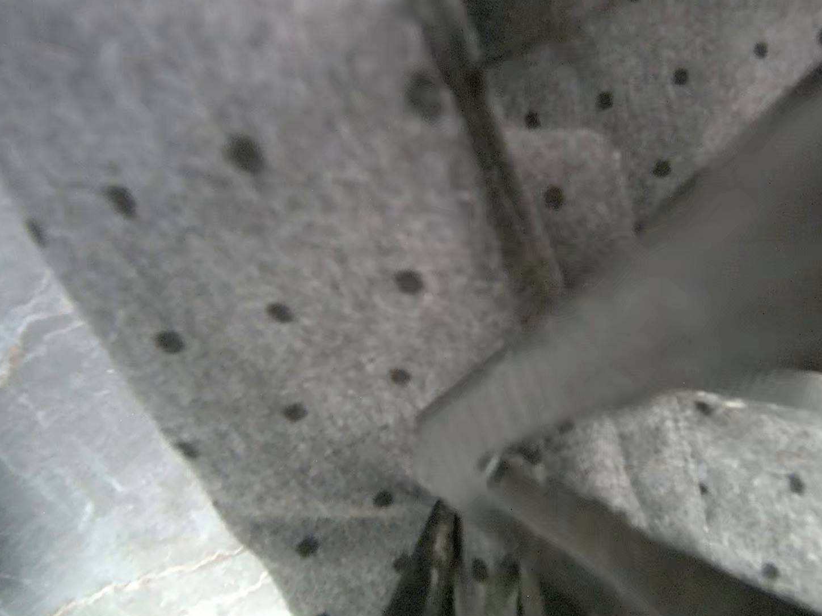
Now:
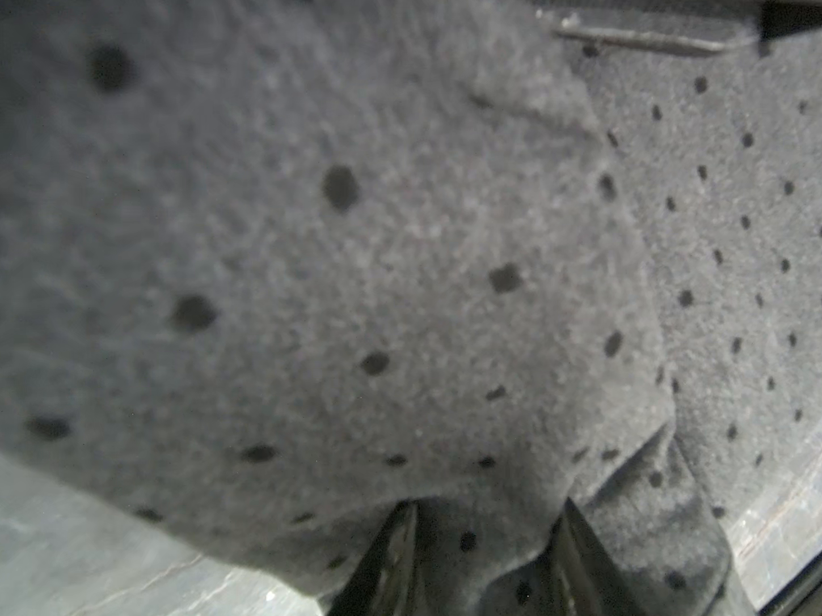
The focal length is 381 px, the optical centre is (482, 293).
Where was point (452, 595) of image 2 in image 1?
moved
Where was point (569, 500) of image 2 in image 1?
moved
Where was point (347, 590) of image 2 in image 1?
on the gripper
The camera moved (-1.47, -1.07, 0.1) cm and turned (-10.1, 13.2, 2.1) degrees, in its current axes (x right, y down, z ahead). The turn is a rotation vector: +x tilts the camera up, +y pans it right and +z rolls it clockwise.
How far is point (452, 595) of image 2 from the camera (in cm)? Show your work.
Same point in image 1: it moved, so can't triangulate
Depth by eye ≈ 8.9 cm
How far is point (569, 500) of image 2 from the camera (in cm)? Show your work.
Same point in image 1: it moved, so can't triangulate
Depth by eye ≈ 8.9 cm
